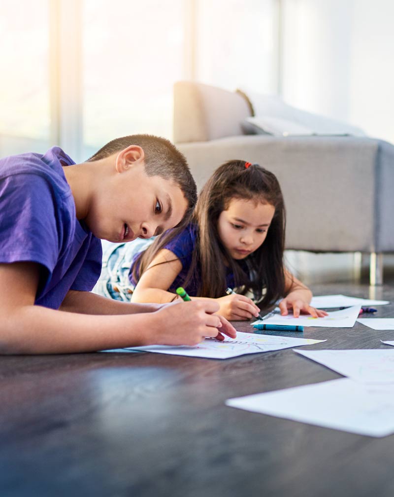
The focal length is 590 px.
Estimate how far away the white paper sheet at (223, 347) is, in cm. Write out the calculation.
Opposite edges: (120, 351), (324, 340)
Real span ≈ 32.3 cm
Apparent span = √((324 − 120)² + (351 − 340)²) = 204 px
Distance from the camera = focal length × real span ÷ apparent span = 590 × 32.3 ÷ 204 = 93.4 cm
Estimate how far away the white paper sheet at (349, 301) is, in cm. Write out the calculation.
Opposite edges: (311, 304), (388, 301)
Real span ≈ 22.9 cm
Apparent span = √((388 − 311)² + (304 − 301)²) = 77 px
Distance from the camera = focal length × real span ÷ apparent span = 590 × 22.9 ÷ 77 = 175.5 cm
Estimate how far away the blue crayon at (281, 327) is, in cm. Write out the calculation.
Opposite edges: (252, 326), (303, 329)
Real span ≈ 10.2 cm
Apparent span = √((303 − 252)² + (329 − 326)²) = 51 px
Distance from the camera = focal length × real span ÷ apparent span = 590 × 10.2 ÷ 51 = 118.0 cm
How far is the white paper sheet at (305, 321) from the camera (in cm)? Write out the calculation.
Opposite edges: (252, 325), (358, 316)
Real span ≈ 24.1 cm
Apparent span = √((358 − 252)² + (325 − 316)²) = 106 px
Distance from the camera = focal length × real span ÷ apparent span = 590 × 24.1 ÷ 106 = 134.1 cm
